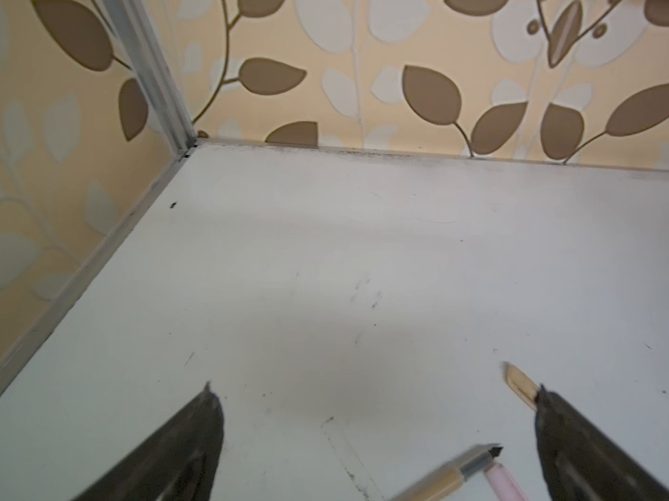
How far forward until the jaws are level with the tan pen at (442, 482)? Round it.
7 cm.
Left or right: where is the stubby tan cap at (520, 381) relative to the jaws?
Right.
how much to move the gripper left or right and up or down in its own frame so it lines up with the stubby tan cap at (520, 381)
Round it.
Right by 13 cm, down by 15 cm.
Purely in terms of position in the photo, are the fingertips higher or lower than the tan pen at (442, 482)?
Higher.
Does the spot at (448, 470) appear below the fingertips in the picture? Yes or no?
Yes.
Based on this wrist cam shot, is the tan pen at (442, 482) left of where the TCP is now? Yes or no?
No.
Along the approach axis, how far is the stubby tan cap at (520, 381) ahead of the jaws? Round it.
13 cm.
